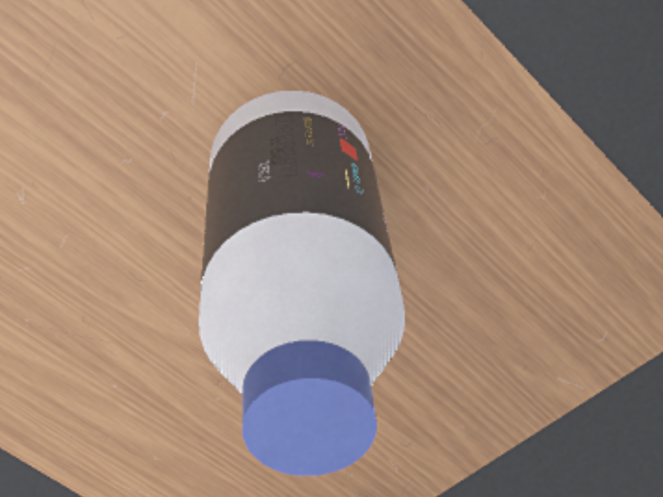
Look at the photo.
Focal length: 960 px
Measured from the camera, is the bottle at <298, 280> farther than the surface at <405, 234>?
No.

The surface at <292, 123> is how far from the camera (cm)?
The distance between the lens and the surface at <292, 123> is 28.0 cm.

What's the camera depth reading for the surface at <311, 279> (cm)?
The camera is separated from the surface at <311, 279> by 22.3 cm.

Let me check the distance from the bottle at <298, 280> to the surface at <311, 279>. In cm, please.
The real-world distance between the bottle at <298, 280> and the surface at <311, 279> is approximately 0.3 cm.

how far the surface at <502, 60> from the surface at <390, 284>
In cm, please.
The direct distance between the surface at <502, 60> and the surface at <390, 284> works out to 9.9 cm.

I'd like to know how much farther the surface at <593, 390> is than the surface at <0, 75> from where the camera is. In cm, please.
The offset in depth of the surface at <593, 390> relative to the surface at <0, 75> is 8.9 cm.

